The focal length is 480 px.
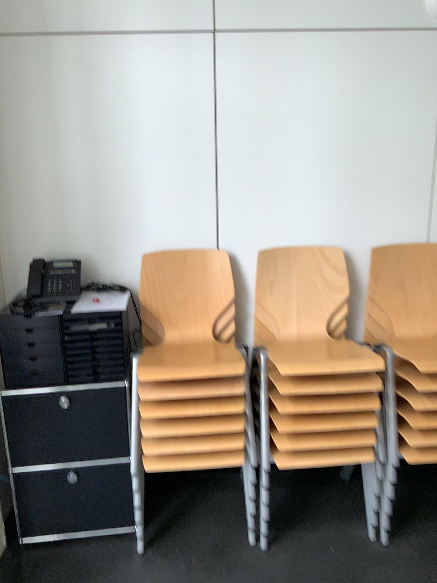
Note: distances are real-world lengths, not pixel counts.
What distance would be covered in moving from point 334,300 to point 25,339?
4.40ft

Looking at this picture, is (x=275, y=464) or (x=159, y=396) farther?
(x=275, y=464)

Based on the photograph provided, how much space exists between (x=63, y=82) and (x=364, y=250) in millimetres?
1539

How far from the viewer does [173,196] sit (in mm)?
2205

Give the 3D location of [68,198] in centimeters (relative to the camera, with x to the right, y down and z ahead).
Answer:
(-67, -39, 219)

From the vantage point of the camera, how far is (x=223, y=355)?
207 centimetres

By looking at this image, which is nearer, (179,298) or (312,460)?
(312,460)

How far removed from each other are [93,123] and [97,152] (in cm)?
13

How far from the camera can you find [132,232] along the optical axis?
223cm

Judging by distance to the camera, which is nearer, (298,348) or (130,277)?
(298,348)

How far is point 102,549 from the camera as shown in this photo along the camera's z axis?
2105 mm

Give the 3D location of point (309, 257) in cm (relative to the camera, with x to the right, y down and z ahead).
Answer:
(42, -13, 223)

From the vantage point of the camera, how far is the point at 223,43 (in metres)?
2.06

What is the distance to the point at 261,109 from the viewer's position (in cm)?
213

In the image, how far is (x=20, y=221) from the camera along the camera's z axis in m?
2.21

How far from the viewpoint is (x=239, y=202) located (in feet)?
7.28

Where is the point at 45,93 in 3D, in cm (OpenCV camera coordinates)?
(-74, -83, 209)

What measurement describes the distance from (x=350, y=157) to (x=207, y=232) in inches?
28.8

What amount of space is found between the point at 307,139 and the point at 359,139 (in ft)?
0.77

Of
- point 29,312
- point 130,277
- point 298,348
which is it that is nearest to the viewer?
point 29,312

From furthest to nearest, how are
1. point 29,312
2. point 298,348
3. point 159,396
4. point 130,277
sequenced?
point 130,277
point 298,348
point 29,312
point 159,396

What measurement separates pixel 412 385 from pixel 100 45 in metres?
1.93

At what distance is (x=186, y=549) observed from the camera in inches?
82.4
